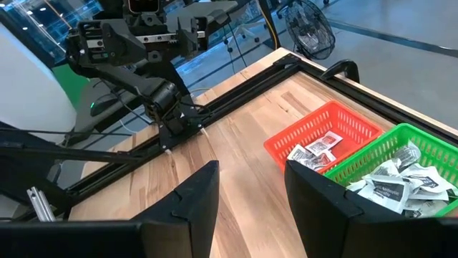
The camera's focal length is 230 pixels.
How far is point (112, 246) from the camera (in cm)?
3.5
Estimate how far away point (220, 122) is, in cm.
61.2
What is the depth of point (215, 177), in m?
0.089
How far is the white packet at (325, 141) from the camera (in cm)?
43.1
